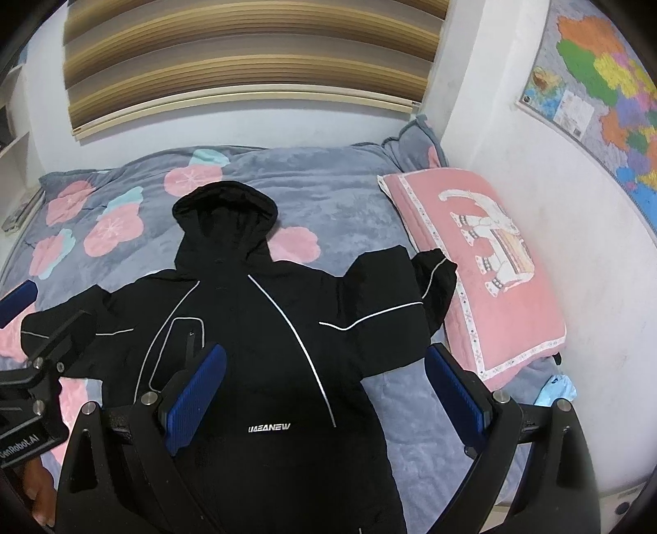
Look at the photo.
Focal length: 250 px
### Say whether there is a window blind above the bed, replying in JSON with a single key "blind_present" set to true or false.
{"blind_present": true}

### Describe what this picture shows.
A black hooded garment with pale piping is spread out on a bed with a floral cover, beside a pink pillow with an elephant on it, with a striped window blind and a colourful map on the walls and black and blue gripper parts in the foreground.

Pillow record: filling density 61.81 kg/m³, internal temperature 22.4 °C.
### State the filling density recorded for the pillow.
61.81 kg/m³

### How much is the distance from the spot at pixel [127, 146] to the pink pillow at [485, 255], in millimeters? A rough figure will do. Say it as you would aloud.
One thousand two hundred seventy-seven millimetres

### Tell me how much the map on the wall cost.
The photo can't show what the map cost.

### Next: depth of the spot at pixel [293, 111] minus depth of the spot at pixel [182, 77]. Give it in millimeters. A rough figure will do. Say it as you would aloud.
Two hundred forty-one millimetres

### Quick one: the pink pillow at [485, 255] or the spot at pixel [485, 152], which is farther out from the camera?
The spot at pixel [485, 152]

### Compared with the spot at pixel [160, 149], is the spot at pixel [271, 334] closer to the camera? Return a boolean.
True

